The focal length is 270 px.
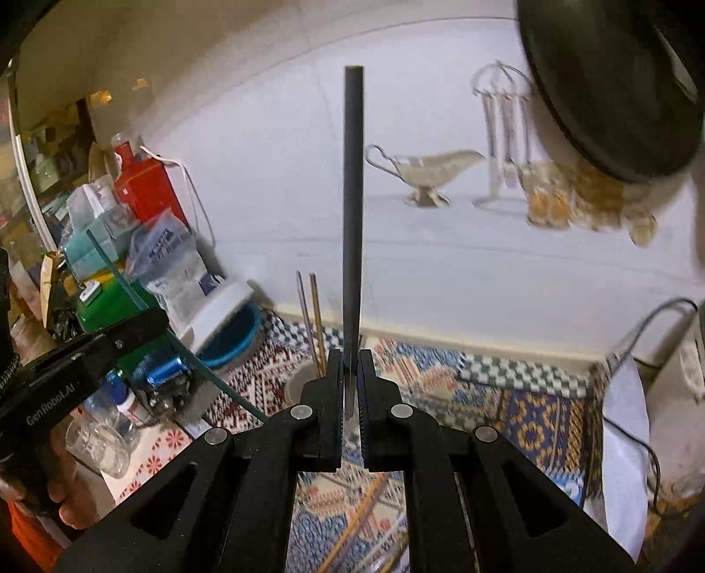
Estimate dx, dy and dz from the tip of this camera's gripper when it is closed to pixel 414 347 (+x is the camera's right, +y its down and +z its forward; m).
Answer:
(0.114, 0.056, 0.300)

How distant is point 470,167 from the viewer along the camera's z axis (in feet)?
0.80

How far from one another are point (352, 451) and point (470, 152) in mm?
400

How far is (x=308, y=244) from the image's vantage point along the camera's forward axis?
1.392 feet

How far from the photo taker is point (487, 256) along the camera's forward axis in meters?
0.30

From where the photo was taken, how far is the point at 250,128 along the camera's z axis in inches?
12.70

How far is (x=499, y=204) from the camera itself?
0.832 ft

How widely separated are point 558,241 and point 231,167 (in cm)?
48.0

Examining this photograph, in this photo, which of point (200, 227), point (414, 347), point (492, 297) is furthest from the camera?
point (200, 227)

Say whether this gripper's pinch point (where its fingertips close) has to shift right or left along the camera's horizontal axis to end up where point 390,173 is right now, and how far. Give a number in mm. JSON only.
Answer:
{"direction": "right", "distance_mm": 52}

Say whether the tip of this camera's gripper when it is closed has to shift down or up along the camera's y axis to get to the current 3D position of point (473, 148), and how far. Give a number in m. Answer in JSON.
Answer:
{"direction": "up", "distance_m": 0.183}

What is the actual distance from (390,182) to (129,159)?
1.837ft

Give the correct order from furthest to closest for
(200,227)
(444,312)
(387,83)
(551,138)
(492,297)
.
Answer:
(200,227) → (444,312) → (492,297) → (387,83) → (551,138)

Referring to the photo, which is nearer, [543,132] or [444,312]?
[543,132]

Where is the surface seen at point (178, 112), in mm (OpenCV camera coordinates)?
(-304, -327, 346)

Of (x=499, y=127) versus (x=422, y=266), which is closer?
(x=499, y=127)

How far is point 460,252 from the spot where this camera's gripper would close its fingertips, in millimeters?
248

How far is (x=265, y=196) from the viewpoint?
0.40 meters

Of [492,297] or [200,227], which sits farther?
[200,227]

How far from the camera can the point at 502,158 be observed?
0.22 meters

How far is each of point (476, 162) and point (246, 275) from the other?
1.603 ft

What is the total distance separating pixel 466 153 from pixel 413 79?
0.314ft

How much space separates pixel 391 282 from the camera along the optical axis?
1.305ft

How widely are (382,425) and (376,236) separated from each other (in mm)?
306

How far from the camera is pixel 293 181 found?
357mm

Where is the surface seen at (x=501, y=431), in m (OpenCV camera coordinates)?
(0.218, 0.194, 0.295)

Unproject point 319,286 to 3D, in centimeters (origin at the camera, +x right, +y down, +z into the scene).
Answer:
(-4.5, -0.8, 47.7)
